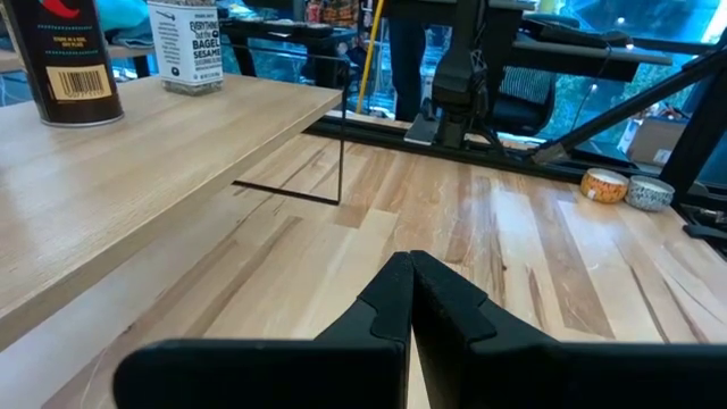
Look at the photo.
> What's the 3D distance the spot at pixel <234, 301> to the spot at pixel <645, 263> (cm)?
Straight line: 48.7 cm.
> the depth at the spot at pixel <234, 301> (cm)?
The camera is 32.4 cm from the spot at pixel <234, 301>.
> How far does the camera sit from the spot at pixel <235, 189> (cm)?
Roughly 51.1 cm from the viewpoint.
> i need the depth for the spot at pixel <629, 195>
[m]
Somewhere near 0.602 m.
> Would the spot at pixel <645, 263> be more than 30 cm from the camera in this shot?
Yes
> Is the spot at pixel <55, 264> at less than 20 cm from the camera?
Yes
